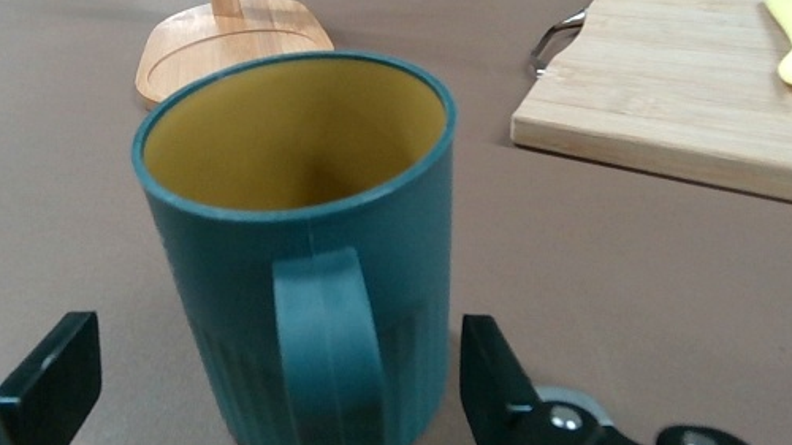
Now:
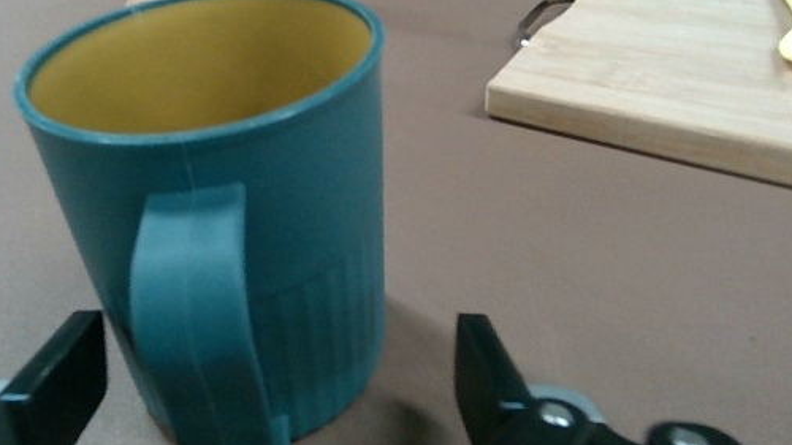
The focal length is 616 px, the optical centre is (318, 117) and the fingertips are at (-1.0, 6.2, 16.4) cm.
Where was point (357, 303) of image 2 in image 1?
[433, 340]
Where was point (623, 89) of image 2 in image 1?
[639, 116]
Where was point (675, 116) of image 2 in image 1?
[691, 141]
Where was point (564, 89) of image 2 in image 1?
[585, 118]
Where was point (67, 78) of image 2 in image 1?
[164, 146]
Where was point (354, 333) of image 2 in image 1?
[429, 367]
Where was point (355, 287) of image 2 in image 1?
[433, 327]
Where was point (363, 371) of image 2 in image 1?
[434, 399]
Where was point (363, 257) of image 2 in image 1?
[439, 299]
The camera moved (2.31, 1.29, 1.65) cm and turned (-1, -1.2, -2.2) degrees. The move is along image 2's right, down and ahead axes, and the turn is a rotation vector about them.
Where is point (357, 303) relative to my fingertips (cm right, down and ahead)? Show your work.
Same point in image 1: (433, 340)
Lens distortion: small
With the camera's turn undone = (433, 340) rotated by (1, 1.2, 2.2) degrees = (437, 333)
Parallax in x = 437 - 357 = 80 px
Pixels from centre = 437 - 318 = 119 px
Depth = (focal length * move right - pixels from centre * move ahead) / parallax = (616 * 2.31 - 119 * 1.65) / 80 = (1422.96 - 196.35) / 80 = 1226.61 / 80 = 15.3 cm
Right of the camera = (x - centre x) * depth / focal length = (357 - 318) * 15.3 / 616 = 1.0 cm
Down from the camera = (y - centre y) * depth / focal length = (303 - 117) * 15.3 / 616 = 4.6 cm
From the fingertips = (right, down, depth) - fingertips = (1.0, 4.6, 15.3) - (-1.0, 6.2, 16.4) = (2.0, -1.6, -1.1) cm
Between the fingers? maybe
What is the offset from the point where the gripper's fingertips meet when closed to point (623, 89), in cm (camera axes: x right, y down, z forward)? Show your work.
Same point in image 1: (639, 116)
Lens distortion: small
With the camera's turn undone = (639, 116) rotated by (1, 1.2, 2.2) degrees = (656, 118)
Parallax in x = 656 - 623 = 33 px
Pixels from centre = 656 - 318 = 338 px
Depth = (focal length * move right - pixels from centre * move ahead) / parallax = (616 * 2.31 - 338 * 1.65) / 33 = (1422.96 - 557.7) / 33 = 865.26 / 33 = 26.2 cm
Right of the camera = (x - centre x) * depth / focal length = (623 - 318) * 26.2 / 616 = 13.0 cm
Down from the camera = (y - centre y) * depth / focal length = (89 - 117) * 26.2 / 616 = -1.2 cm
From the fingertips = (right, down, depth) - fingertips = (13.0, -1.2, 26.2) - (-1.0, 6.2, 16.4) = (14.0, -7.4, 9.8) cm
Between the fingers? no
